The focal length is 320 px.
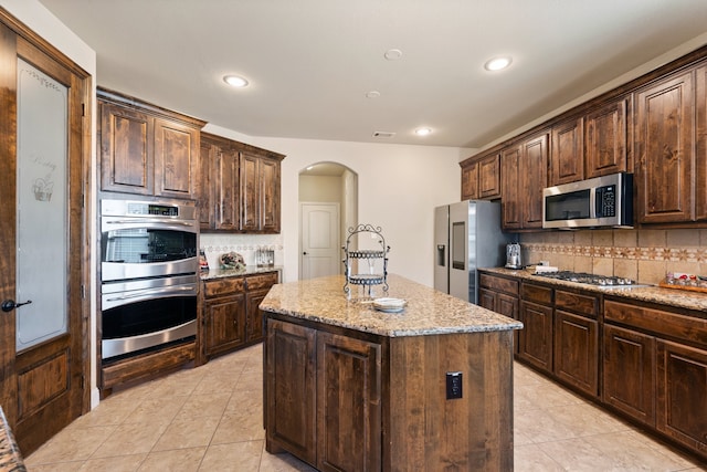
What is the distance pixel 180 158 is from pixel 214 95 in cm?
70

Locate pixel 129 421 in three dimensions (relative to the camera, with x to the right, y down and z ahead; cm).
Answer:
(-156, 130, 225)

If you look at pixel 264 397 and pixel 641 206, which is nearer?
pixel 264 397

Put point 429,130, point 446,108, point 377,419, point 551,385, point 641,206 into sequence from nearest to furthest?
point 377,419 < point 641,206 < point 551,385 < point 446,108 < point 429,130

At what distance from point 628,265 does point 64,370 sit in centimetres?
440

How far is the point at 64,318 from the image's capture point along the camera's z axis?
2141 mm

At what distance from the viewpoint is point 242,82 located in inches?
113

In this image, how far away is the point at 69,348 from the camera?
2.19 metres

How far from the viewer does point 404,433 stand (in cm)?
142

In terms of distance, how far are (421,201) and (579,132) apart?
2.23 metres

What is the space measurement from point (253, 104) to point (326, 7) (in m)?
1.68

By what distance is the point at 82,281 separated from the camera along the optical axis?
7.47 ft

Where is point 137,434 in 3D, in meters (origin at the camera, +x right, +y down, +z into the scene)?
(-1.41, 1.30, 2.11)

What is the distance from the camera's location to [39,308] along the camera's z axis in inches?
76.6

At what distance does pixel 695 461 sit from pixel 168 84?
4644 millimetres

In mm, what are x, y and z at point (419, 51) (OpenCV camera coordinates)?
(480, -1348, 2359)

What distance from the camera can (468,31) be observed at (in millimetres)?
2131

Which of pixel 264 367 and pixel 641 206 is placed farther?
pixel 641 206

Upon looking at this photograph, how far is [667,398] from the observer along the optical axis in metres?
1.95

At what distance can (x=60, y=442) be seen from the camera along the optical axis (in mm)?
2018

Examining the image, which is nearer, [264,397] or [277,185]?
[264,397]

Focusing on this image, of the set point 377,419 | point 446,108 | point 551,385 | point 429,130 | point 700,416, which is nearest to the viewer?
point 377,419

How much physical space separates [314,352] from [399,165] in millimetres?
3659
